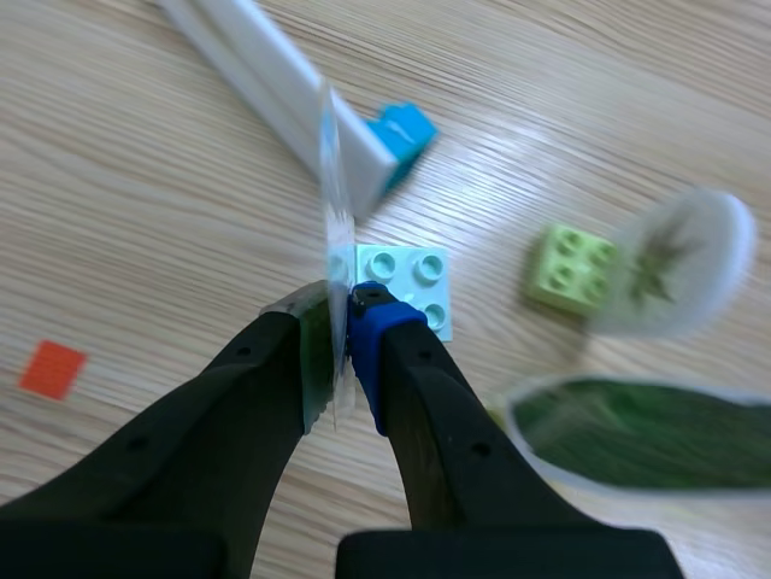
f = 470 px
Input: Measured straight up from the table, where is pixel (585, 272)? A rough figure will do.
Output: 22 mm
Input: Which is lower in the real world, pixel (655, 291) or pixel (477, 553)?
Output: Pixel (655, 291)
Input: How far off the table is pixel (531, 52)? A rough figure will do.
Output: 0 mm
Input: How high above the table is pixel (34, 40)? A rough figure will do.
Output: 0 mm
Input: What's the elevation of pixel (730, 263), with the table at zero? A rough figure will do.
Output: 88 mm
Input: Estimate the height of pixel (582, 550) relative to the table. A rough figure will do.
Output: 166 mm
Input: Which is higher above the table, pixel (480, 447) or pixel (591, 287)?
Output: Pixel (480, 447)
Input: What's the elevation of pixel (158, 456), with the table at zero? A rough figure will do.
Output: 143 mm
